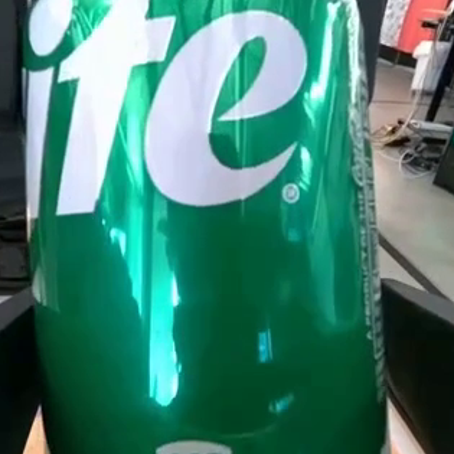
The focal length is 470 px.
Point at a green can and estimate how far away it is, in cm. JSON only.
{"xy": [203, 232], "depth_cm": 6.9}
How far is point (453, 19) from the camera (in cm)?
388.9
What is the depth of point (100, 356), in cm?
7.4
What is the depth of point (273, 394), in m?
0.070
